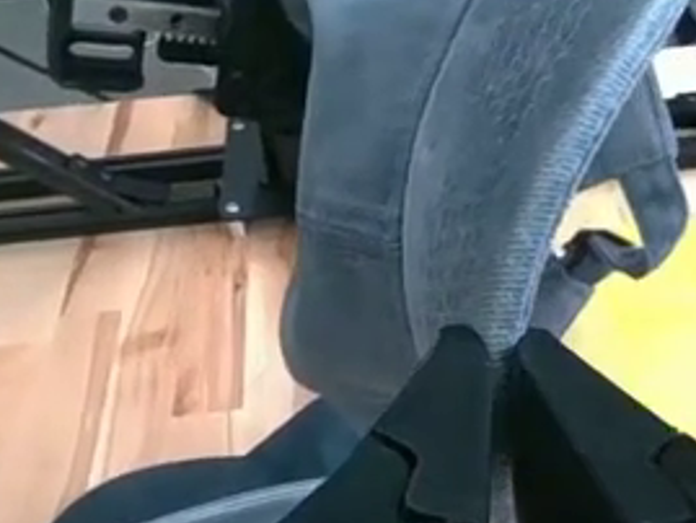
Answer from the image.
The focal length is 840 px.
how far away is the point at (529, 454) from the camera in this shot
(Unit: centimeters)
8.6 centimeters.
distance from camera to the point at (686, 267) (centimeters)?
54.9 centimeters.
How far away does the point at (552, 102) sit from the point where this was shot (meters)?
0.114 meters.
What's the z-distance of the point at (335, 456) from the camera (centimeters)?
41.7 centimeters.
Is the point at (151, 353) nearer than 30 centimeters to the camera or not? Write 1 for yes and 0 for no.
0
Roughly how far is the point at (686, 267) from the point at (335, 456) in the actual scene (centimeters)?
28.4 centimeters.
